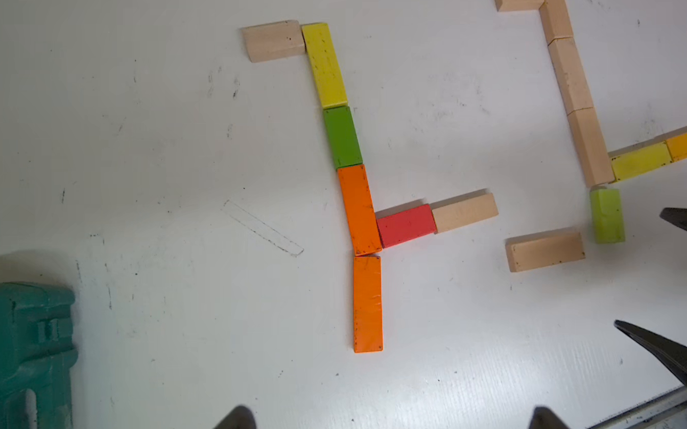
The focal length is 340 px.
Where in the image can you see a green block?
(343, 135)

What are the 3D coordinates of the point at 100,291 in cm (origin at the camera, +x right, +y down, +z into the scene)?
(-21.9, 6.7, 34.7)

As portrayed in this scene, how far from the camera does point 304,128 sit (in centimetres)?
38.2

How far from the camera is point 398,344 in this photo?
34.2cm

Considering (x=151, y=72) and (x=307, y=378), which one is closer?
(x=307, y=378)

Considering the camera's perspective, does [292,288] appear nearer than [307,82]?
Yes

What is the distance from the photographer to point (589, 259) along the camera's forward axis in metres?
0.362

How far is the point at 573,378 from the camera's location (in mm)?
337

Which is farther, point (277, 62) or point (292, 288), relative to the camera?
point (277, 62)

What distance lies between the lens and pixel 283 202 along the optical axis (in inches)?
14.43

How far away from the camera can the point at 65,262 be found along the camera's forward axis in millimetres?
352

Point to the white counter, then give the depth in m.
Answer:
(118, 166), 0.370 m

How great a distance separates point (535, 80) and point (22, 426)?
0.598m

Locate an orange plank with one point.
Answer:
[358, 209]

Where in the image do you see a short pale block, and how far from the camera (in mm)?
[274,41], 391 mm

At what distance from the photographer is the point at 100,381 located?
1.090 feet

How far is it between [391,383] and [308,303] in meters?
0.113

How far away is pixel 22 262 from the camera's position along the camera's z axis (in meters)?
0.351

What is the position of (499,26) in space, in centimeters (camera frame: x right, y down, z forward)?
(19.6, -22.0, 41.3)

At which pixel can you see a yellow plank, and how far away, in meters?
(325, 64), 0.384 meters

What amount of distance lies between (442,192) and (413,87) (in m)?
0.119

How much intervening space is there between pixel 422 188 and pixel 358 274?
0.375 feet

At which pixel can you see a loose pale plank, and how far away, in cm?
(545, 248), 35.0 cm
